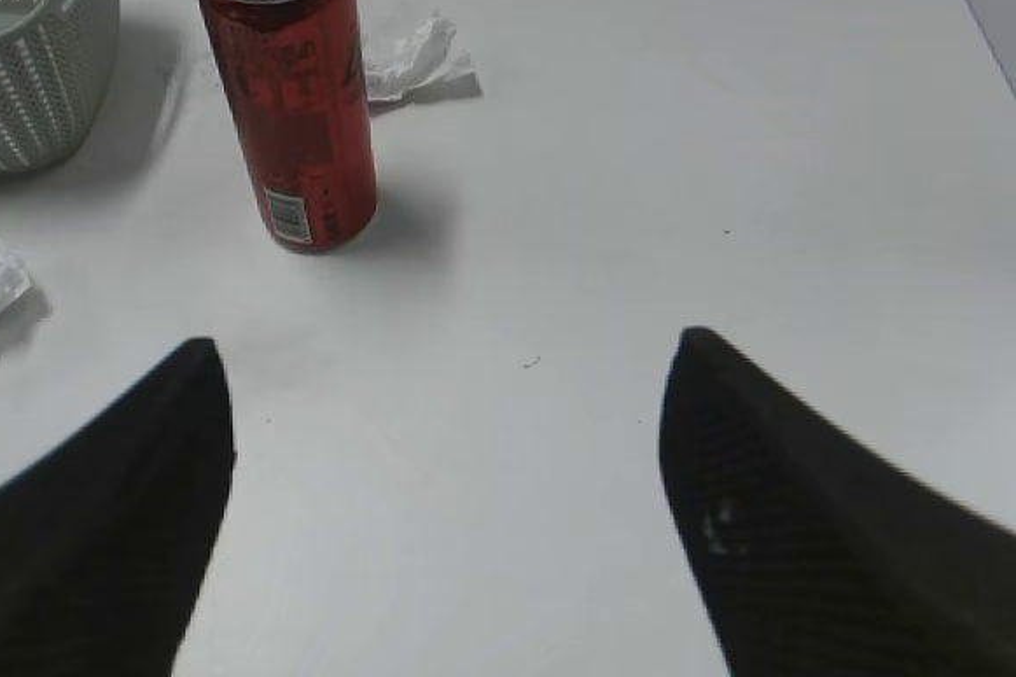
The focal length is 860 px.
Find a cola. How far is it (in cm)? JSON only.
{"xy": [291, 79], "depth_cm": 31.4}
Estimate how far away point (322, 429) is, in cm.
34.4
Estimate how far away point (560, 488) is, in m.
0.33
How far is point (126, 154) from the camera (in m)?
0.43
